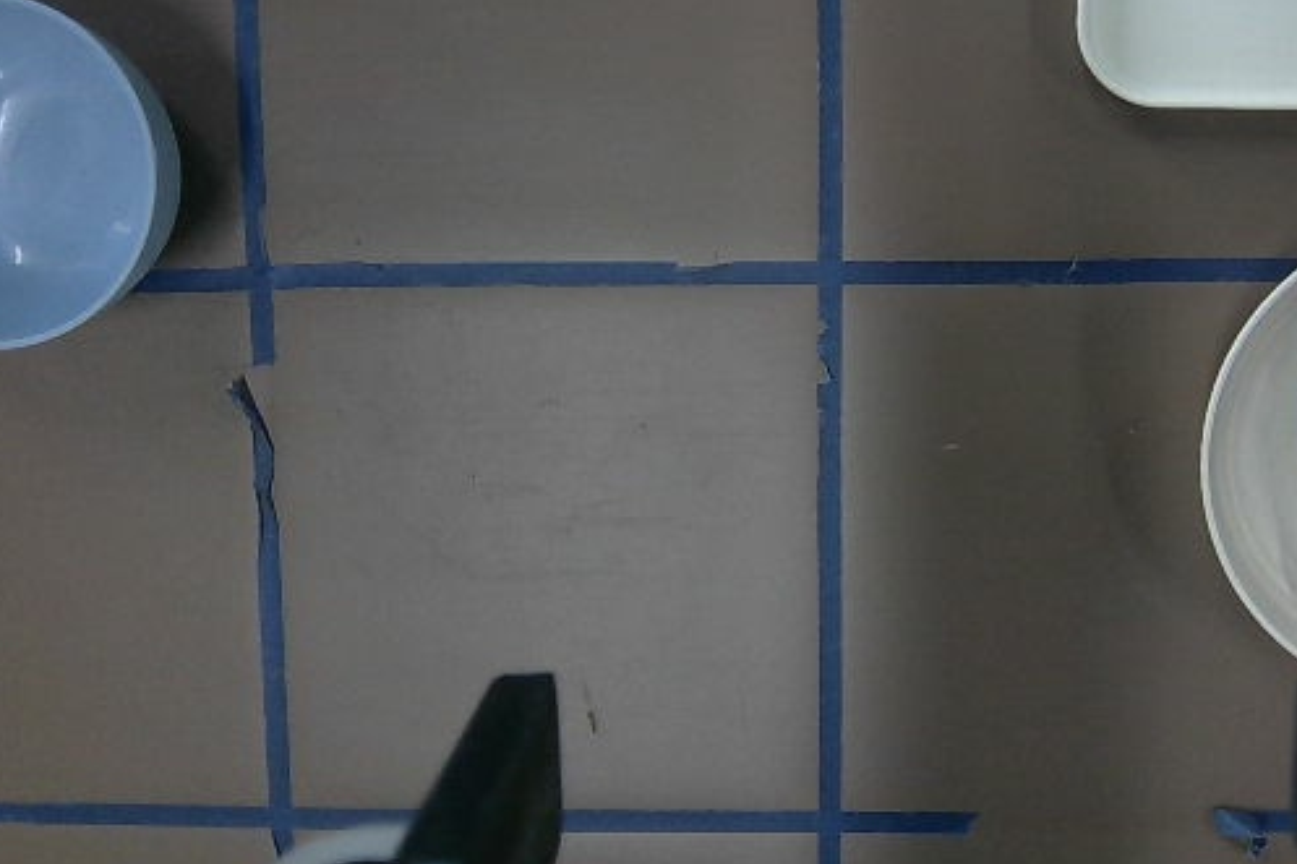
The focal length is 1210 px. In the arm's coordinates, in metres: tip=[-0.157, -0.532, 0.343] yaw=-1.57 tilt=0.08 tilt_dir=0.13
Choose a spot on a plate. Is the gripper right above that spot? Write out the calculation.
Plate: pixel (1261, 528)
Going straight down, the gripper lands at: (870, 380)
Error right in the image ≈ 0.159 m
Error up in the image ≈ -0.063 m
Image right, in the arm's axes = (cos(yaw), sin(yaw)) = (cos(-1.57), sin(-1.57)) = (0.001, -1.000)
Image up, in the arm's axes = (-sin(yaw), cos(yaw)) = (1.000, 0.001)
Move = error right * image right + error up * image up = 0.159 * (0.001, -1.000) + (-0.063) * (1.000, 0.001) = (-0.063, -0.159) m
New position = tip + move = (-0.157, -0.532) + (-0.063, -0.159) = (-0.220, -0.691) m
Length of the move = sqrt((-0.063)^2 + (-0.159)^2) = 0.171 m
Lined up (within 0.02 m)? 0.171 >= 0.02, so no
